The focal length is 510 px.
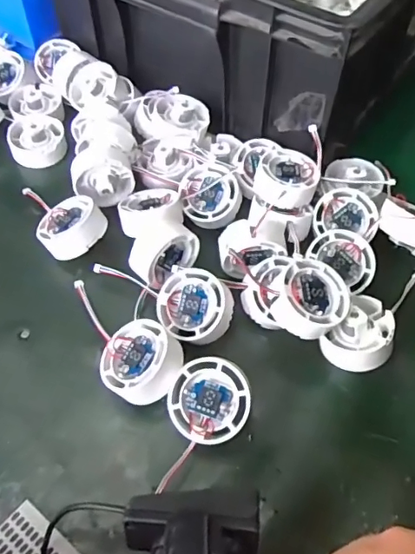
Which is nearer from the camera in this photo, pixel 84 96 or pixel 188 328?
pixel 188 328

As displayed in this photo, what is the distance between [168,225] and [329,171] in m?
0.176

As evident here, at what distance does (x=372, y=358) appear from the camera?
38.1 cm

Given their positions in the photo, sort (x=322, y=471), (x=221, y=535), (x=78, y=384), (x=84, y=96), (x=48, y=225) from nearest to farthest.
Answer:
(x=221, y=535) < (x=322, y=471) < (x=78, y=384) < (x=48, y=225) < (x=84, y=96)

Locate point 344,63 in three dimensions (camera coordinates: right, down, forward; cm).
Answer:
(10.6, -16.5, 38.0)

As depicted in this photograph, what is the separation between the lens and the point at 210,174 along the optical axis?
0.453 meters

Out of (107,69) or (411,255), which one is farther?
(107,69)

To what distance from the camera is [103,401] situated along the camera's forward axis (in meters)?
0.373

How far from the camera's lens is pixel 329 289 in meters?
0.372

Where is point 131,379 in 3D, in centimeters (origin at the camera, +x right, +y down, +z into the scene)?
(-5.1, 6.8, 35.3)

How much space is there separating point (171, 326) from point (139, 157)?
18.6cm

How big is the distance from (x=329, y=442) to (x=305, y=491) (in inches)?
1.50

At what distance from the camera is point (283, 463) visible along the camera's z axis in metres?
0.348

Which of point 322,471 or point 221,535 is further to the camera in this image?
point 322,471

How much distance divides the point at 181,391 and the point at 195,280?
8.6 centimetres

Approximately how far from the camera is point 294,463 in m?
0.349

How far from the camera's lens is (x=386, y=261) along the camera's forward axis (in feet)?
1.409

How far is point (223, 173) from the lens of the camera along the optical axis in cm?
44.6

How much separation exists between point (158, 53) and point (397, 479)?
47.0 centimetres

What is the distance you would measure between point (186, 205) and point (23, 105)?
0.231 meters

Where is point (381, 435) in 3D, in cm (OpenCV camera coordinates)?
(12.1, 10.9, 36.0)

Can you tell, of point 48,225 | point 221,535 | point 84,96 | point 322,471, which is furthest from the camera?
point 84,96

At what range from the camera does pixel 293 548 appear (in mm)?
321
